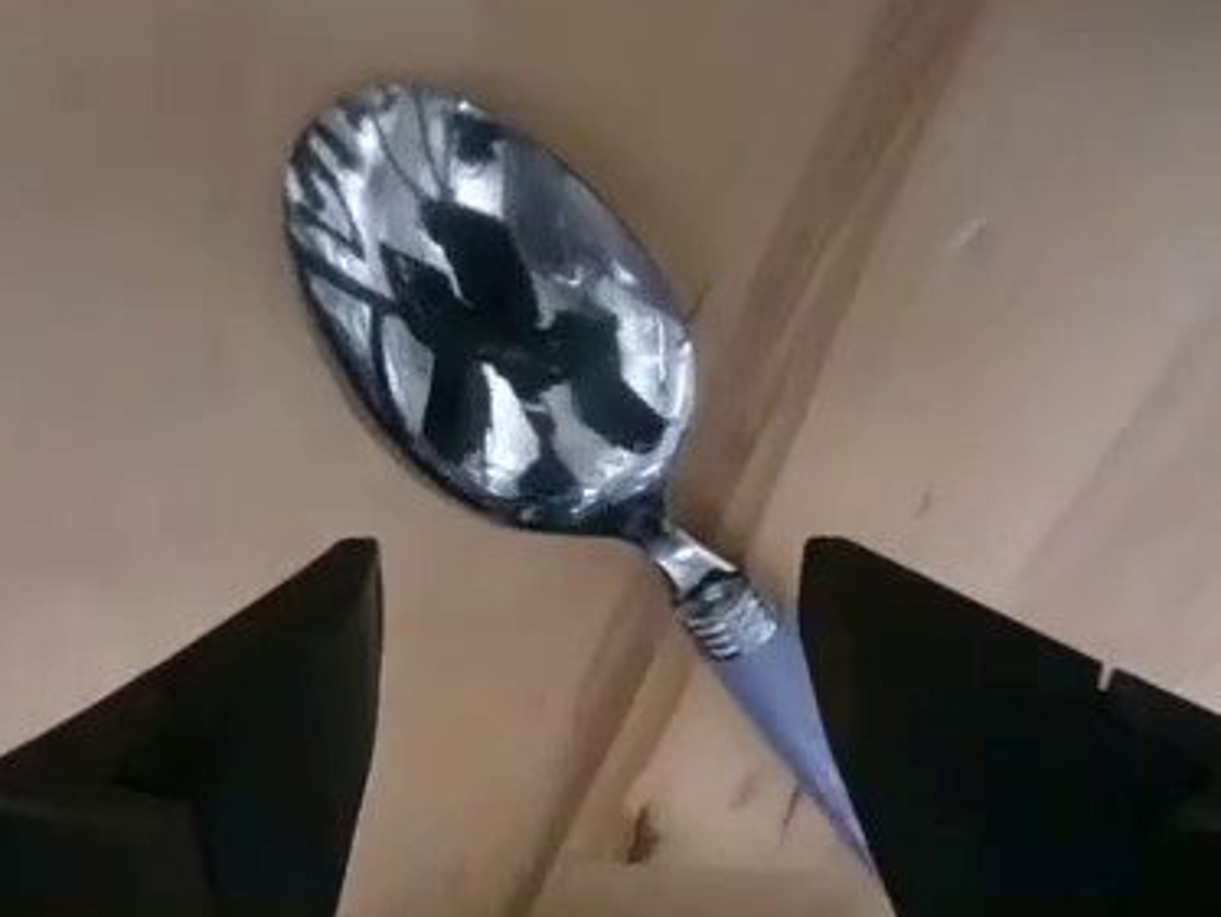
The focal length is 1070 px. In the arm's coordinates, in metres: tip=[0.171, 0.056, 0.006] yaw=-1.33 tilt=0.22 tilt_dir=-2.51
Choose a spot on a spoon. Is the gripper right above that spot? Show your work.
Spoon: pixel (488, 337)
Spot straight below the gripper: (592, 502)
Offset right in the image ≈ -0.011 m
Offset up in the image ≈ 0.020 m
Image right, in the arm's axes = (cos(yaw), sin(yaw)) = (cos(-1.33), sin(-1.33)) = (0.238, -0.971)
Image up, in the arm's axes = (-sin(yaw), cos(yaw)) = (0.971, 0.238)
Move = offset right × image right + offset up × image up = -0.011 × (0.238, -0.971) + 0.020 × (0.971, 0.238) = (0.017, 0.015) m
Goal = tip + move = (0.171, 0.056) + (0.017, 0.015) = (0.188, 0.071) m
Distance to move = √(0.017² + 0.015²) = 0.023 m
Lined up (within 0.02 m)? 0.023 ≥ 0.02, so no
